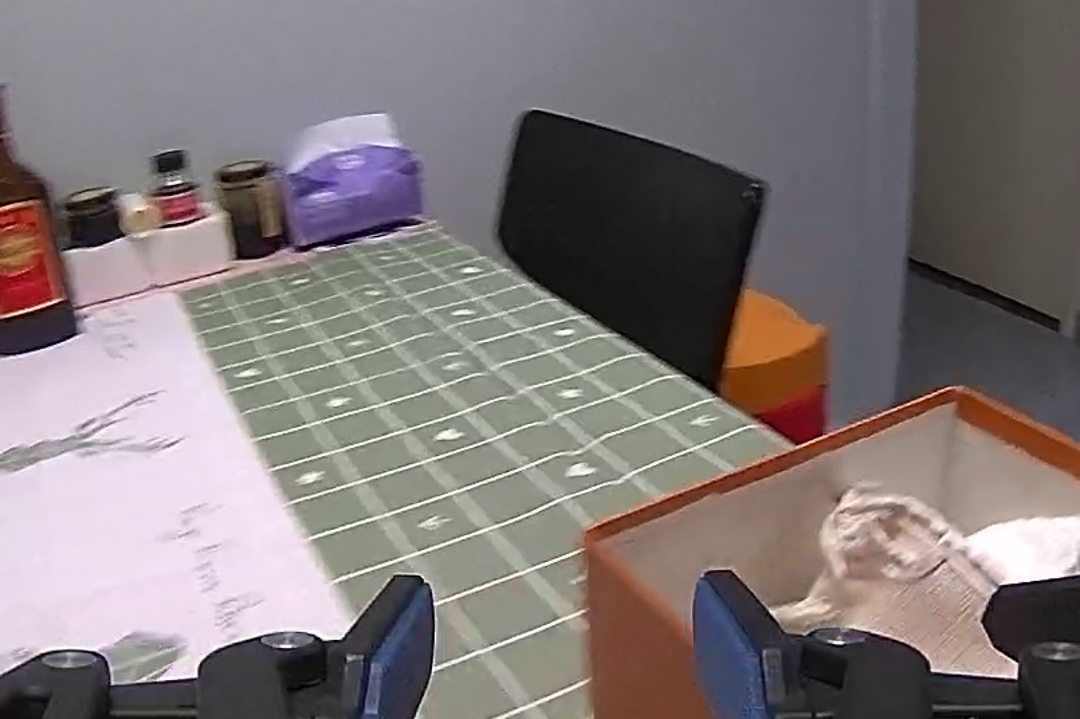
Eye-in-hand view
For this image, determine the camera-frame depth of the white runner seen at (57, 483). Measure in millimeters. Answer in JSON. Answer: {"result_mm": 635}
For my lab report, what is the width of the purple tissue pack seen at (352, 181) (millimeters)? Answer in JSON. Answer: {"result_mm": 152}
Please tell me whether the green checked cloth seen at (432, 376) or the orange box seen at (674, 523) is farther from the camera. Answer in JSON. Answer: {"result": "green checked cloth"}
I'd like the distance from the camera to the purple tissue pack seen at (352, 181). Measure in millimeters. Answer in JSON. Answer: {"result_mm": 1075}
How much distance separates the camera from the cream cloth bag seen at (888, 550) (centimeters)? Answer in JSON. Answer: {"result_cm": 38.0}
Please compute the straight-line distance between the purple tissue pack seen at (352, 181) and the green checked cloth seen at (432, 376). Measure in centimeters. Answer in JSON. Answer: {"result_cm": 39.8}
